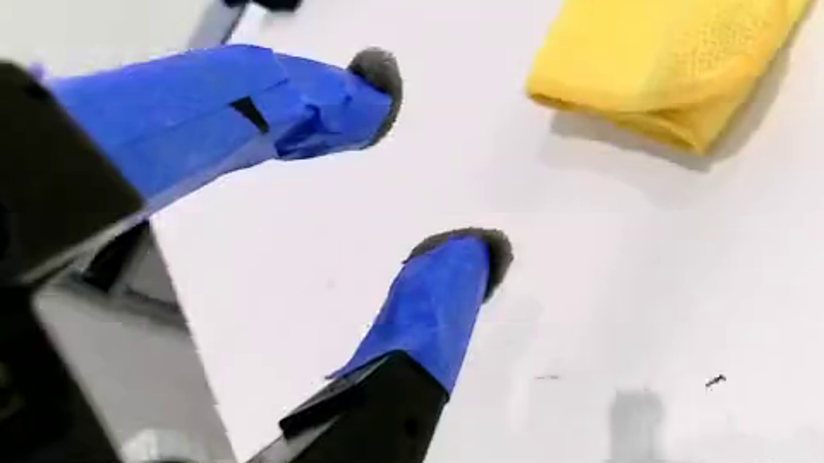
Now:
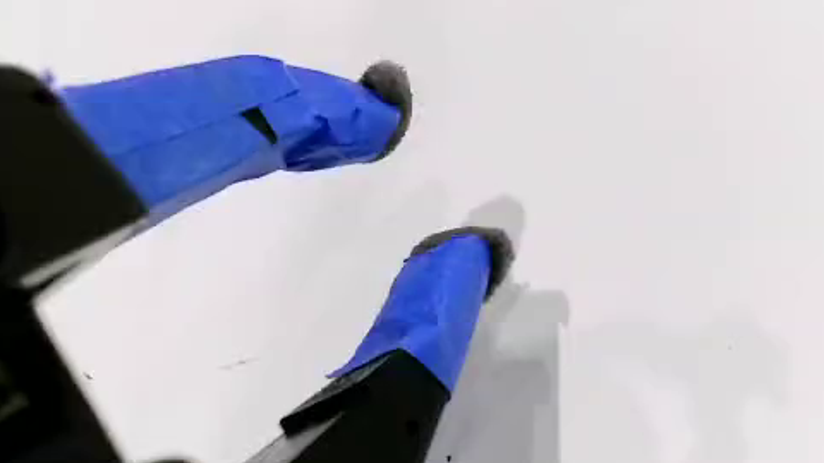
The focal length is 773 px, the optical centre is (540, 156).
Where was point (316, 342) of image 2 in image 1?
[611, 388]
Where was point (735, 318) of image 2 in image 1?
out of view
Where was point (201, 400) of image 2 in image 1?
[486, 414]
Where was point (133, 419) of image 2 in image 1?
hidden
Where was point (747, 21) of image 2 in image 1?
out of view
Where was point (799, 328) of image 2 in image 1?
out of view
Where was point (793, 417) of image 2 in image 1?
out of view
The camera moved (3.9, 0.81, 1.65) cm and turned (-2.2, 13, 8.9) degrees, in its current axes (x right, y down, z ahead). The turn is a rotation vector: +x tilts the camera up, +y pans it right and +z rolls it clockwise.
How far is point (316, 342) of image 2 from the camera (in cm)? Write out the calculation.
In image 1: (611, 388)
Lens distortion: small
With the camera's turn undone = (611, 388) rotated by (2.2, -13, -8.9) degrees = (468, 356)
Shift in x = 468 - 316 = 152 px
Pixels from centre = 468 - 540 = -72 px
Depth = (focal length · move right - pixels from centre · move ahead) / shift = (773 · 3.9 - (-72) · 1.65) / 152 = (3014.7 - (-118.8)) / 152 = 3133.5 / 152 = 20.6 cm
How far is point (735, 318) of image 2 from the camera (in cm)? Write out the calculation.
In image 1: out of view, so can't triangulate
Estimated depth ≈ 13.8 cm
